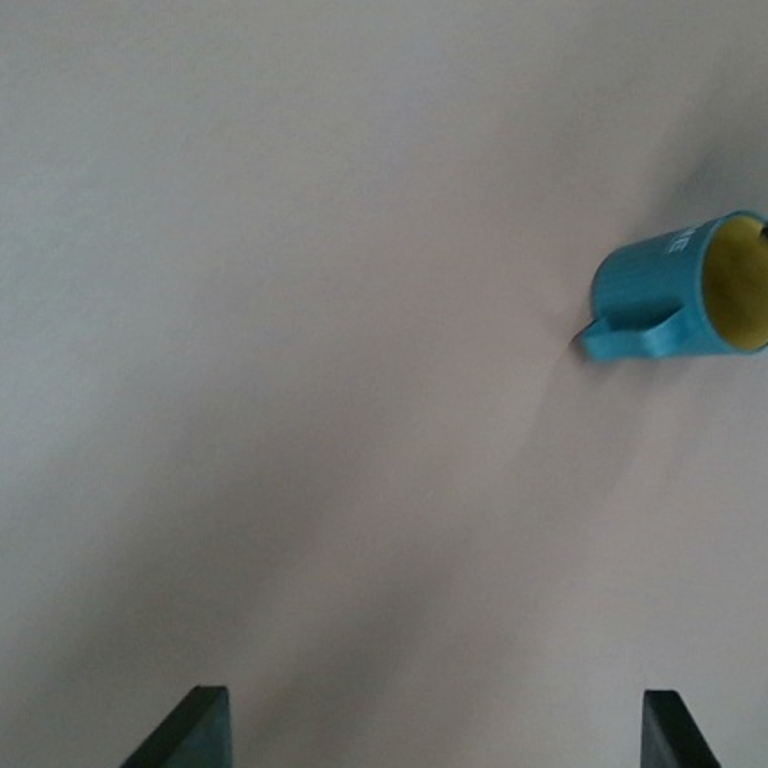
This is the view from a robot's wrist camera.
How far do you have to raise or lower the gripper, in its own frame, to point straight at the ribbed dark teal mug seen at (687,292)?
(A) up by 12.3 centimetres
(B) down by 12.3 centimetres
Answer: A
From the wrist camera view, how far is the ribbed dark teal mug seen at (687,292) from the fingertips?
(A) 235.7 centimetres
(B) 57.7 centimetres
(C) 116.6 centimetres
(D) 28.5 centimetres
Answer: D
